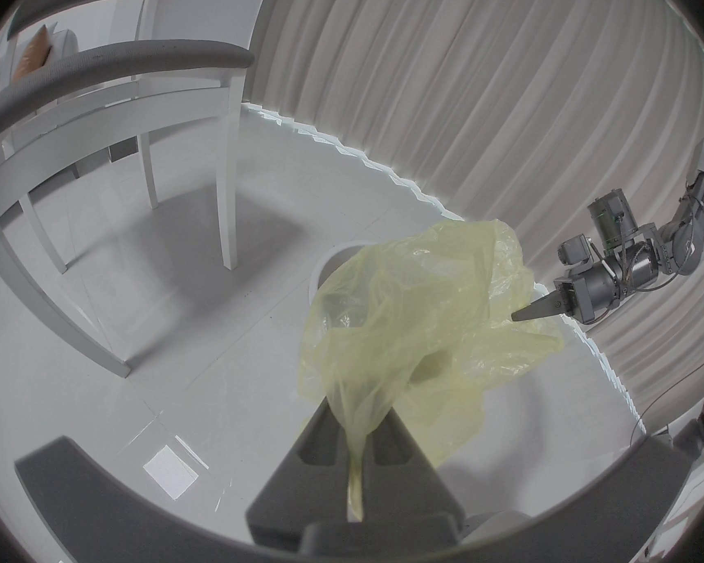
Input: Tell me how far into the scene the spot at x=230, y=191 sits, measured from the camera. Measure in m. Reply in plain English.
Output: In this image, the depth of the spot at x=230, y=191 is roughly 0.331 metres.
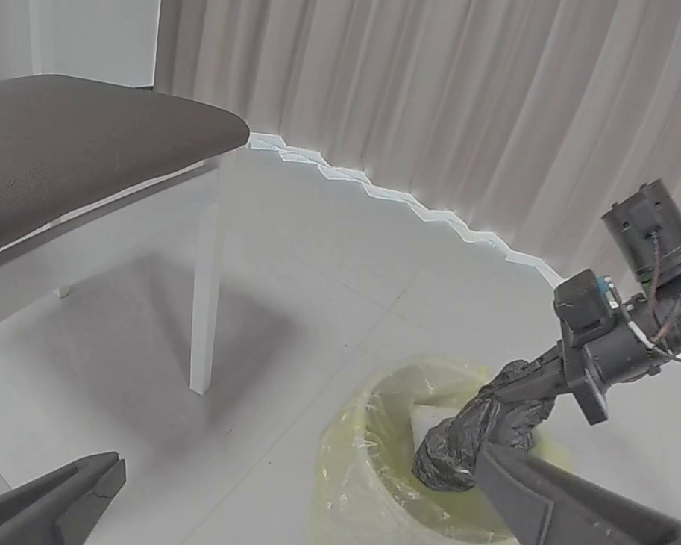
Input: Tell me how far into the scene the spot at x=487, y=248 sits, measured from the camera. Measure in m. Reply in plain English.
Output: In this image, the depth of the spot at x=487, y=248 is roughly 1.426 metres.
